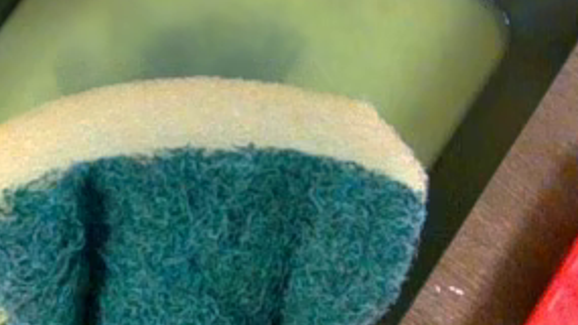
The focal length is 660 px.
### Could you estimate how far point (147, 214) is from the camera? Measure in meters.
approximately 0.063 meters

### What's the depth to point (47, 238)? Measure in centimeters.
approximately 6.1 centimeters

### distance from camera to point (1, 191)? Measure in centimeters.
approximately 5.8 centimeters

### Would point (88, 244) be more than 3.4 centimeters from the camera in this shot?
yes

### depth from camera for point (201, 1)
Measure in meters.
approximately 0.267 meters

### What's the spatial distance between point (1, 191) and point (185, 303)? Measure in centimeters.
approximately 2.2 centimeters

